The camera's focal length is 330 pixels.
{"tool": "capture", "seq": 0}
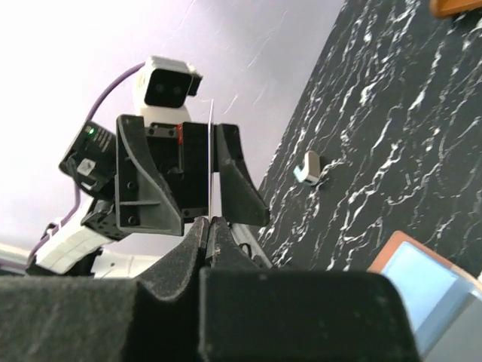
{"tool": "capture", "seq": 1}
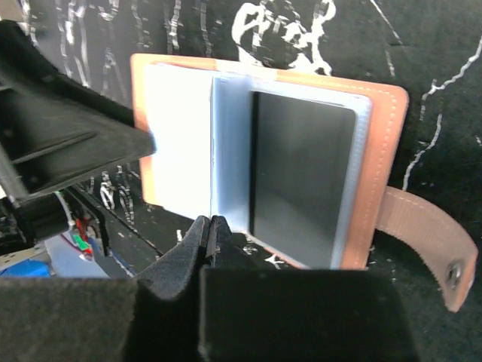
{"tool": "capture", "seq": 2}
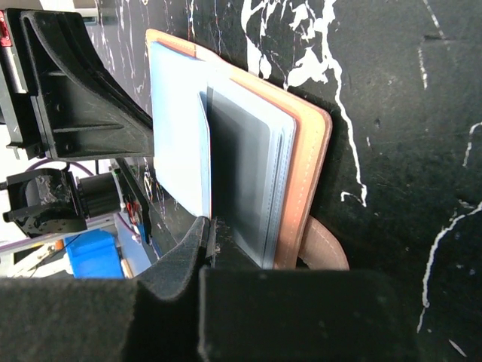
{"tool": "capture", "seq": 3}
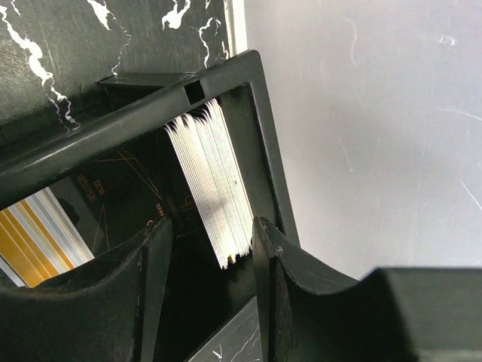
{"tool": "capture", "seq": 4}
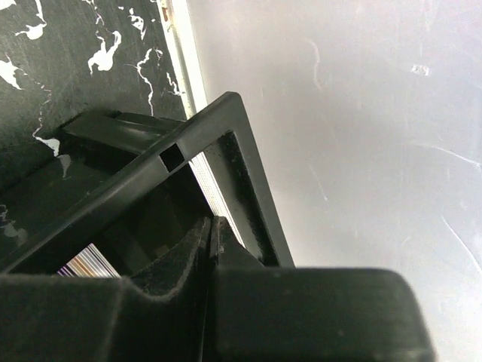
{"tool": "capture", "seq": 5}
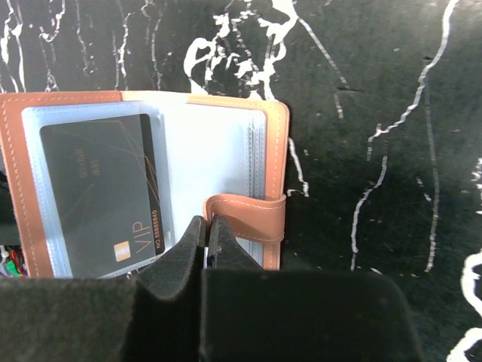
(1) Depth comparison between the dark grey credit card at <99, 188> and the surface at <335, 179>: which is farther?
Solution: The dark grey credit card at <99, 188>.
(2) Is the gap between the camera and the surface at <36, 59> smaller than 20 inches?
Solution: Yes.
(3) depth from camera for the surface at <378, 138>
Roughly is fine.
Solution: 5 inches.
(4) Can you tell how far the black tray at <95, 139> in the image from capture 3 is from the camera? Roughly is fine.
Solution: 4 inches.
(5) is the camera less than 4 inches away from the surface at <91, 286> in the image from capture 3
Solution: Yes.
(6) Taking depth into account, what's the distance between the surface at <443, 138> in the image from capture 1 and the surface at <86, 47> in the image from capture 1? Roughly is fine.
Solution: 11 inches.
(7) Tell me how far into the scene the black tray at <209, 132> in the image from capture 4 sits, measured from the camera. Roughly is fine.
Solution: 4 inches.
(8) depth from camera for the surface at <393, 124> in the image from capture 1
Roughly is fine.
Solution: 5 inches.
